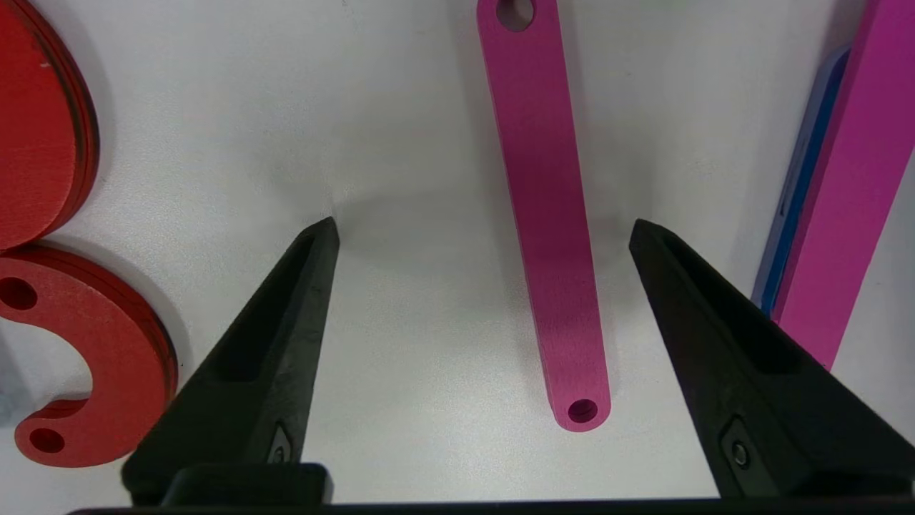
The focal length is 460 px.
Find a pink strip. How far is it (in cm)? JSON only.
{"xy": [522, 54], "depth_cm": 10.5}
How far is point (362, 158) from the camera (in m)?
0.118
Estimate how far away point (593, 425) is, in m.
0.142
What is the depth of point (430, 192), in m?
0.122
